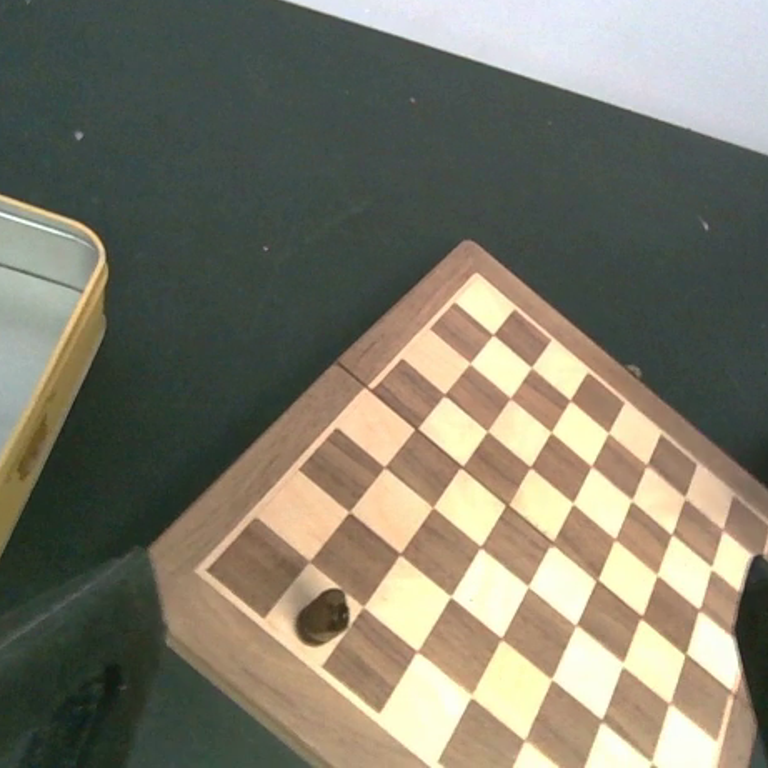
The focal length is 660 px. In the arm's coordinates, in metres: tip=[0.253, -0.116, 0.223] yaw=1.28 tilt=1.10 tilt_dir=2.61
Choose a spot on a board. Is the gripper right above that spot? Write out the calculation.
Board: pixel (535, 542)
Going straight down, the gripper lands at: (219, 731)
Offset right in the image ~ 0.135 m
Offset up in the image ~ 0.090 m
Image right, in the arm's axes = (cos(yaw), sin(yaw)) = (cos(1.28), sin(1.28)) = (0.287, 0.958)
Image up, in the arm's axes = (-sin(yaw), cos(yaw)) = (-0.958, 0.287)
Move = offset right * image right + offset up * image up = 0.135 * (0.287, 0.958) + 0.090 * (-0.958, 0.287) = (-0.047, 0.155) m
Target = tip + move = (0.253, -0.116) + (-0.047, 0.155) = (0.206, 0.039) m
Length of the move = sqrt((-0.047)**2 + 0.155**2) = 0.162 m
Lined up (within 0.02 m)? 0.162 >= 0.02, so no
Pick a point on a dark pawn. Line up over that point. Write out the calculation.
Dark pawn: pixel (324, 618)
Going straight down, the gripper lands at: (219, 731)
Offset right in the image ~ 0.022 m
Offset up in the image ~ 0.034 m
Image right, in the arm's axes = (cos(yaw), sin(yaw)) = (cos(1.28), sin(1.28)) = (0.287, 0.958)
Image up, in the arm's axes = (-sin(yaw), cos(yaw)) = (-0.958, 0.287)
Move = offset right * image right + offset up * image up = 0.022 * (0.287, 0.958) + 0.034 * (-0.958, 0.287) = (-0.026, 0.031) m
Target = tip + move = (0.253, -0.116) + (-0.026, 0.031) = (0.227, -0.085) m
Length of the move = sqrt((-0.026)**2 + 0.031**2) = 0.040 m
Lined up before the move (within 0.02 m)? 0.040 >= 0.02, so no
